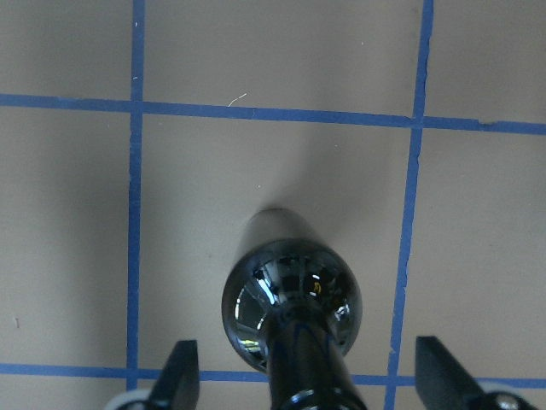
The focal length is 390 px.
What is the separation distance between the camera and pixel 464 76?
341mm

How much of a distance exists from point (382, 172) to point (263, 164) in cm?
10.6

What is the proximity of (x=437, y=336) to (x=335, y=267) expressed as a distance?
0.23 metres

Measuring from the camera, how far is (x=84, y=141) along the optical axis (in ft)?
1.10

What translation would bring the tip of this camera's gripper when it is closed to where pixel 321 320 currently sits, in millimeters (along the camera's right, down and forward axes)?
(8, -9, 9)

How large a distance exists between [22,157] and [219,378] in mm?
262

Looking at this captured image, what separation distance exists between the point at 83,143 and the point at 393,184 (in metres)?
0.27

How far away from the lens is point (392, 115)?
0.34 metres

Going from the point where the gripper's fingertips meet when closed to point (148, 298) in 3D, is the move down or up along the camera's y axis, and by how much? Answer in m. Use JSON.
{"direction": "down", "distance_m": 0.026}

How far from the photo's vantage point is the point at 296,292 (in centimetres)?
18.3

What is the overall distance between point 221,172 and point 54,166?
143 millimetres

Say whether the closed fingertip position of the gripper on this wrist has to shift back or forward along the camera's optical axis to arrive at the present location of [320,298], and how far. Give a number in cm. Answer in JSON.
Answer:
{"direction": "forward", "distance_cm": 2.4}

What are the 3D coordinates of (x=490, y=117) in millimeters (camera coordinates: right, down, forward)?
(187, -75, 346)

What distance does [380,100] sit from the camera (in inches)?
13.42

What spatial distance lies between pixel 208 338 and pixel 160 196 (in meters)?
0.14

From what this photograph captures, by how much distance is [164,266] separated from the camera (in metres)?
0.35

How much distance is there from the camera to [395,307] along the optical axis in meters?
0.36

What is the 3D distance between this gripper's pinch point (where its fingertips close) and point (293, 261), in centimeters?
4.6

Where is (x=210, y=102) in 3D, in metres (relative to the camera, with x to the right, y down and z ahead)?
(-0.058, -0.086, 0.336)

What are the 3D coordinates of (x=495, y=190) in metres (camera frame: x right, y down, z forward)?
(0.195, -0.011, 0.353)

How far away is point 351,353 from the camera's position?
36.7 centimetres

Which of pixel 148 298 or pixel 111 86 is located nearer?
pixel 111 86

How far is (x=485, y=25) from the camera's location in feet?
1.10
